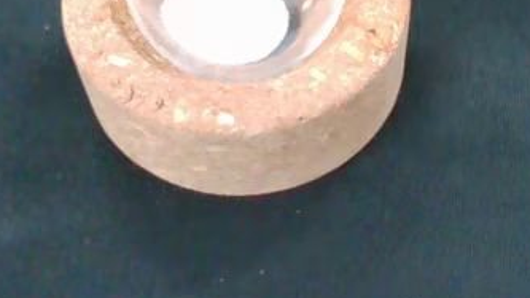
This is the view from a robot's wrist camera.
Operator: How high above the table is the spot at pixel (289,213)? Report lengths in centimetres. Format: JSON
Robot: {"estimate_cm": 0.0}
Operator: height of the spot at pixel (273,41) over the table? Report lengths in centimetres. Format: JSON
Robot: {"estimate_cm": 3.2}
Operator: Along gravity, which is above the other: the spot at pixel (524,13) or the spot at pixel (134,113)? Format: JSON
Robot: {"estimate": "spot at pixel (134,113)"}
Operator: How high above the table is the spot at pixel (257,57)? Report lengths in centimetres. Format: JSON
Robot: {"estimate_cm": 3.1}
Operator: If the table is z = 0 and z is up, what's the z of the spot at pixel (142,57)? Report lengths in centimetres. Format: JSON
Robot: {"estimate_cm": 3.0}
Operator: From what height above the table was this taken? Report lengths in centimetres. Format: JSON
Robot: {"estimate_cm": 20.4}
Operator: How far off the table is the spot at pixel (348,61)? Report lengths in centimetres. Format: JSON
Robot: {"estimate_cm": 3.0}
